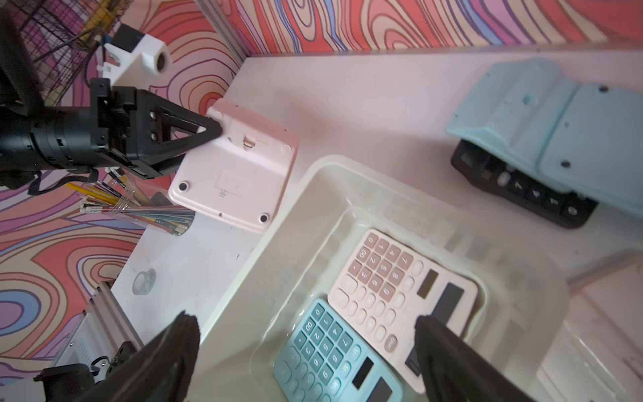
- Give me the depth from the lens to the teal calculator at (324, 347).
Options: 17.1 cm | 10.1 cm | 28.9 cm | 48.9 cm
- 28.9 cm
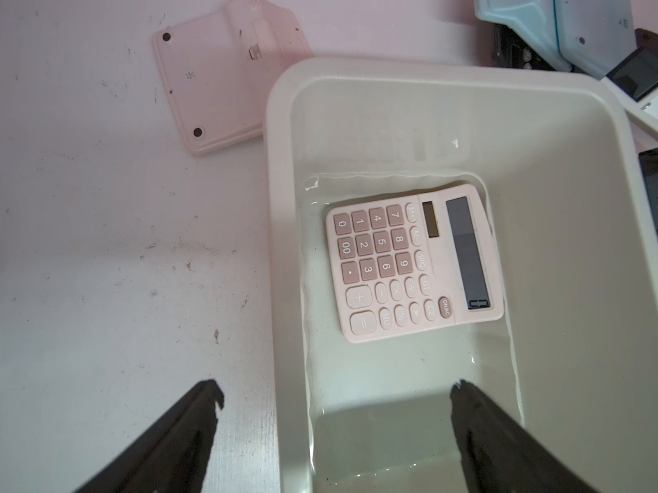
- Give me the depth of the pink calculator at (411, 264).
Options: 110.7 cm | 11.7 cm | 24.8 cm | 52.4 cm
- 24.8 cm
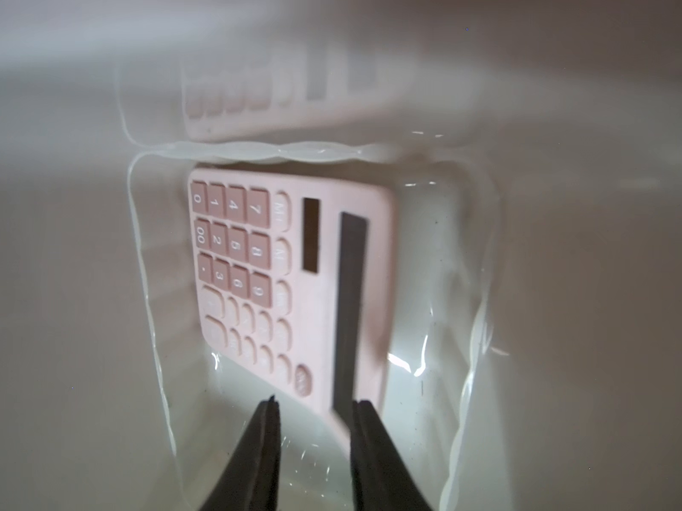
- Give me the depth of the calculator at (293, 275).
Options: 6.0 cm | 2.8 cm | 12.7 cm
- 12.7 cm
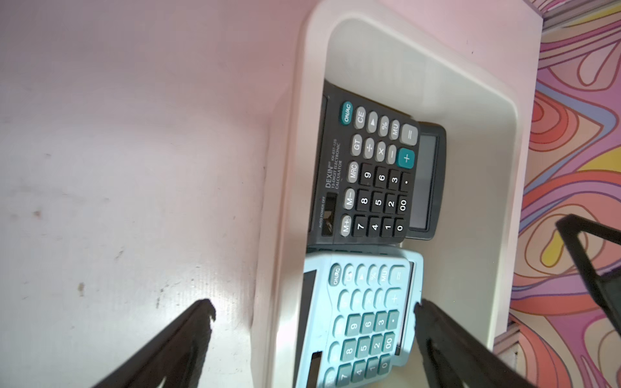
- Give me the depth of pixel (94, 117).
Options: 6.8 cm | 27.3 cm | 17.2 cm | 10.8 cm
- 17.2 cm
